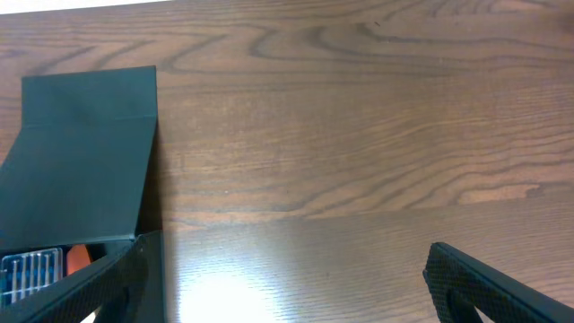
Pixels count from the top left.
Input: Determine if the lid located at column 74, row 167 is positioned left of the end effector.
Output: Yes
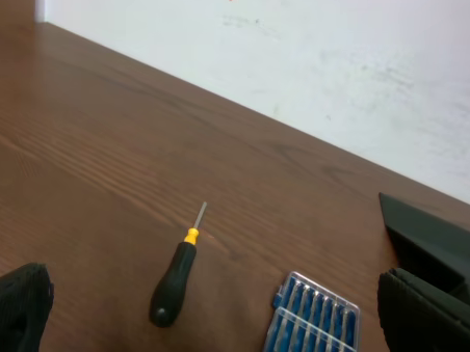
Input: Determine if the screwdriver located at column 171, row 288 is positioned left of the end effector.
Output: Yes
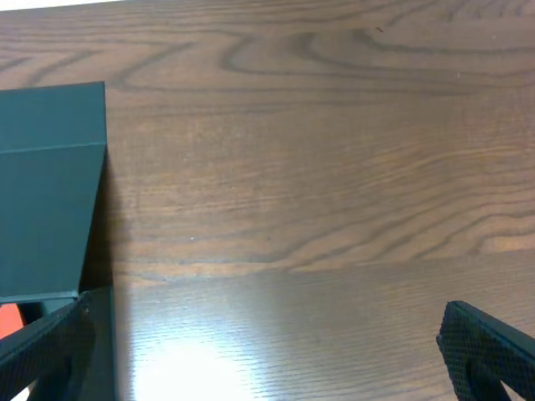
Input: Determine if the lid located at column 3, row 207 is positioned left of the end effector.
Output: Yes
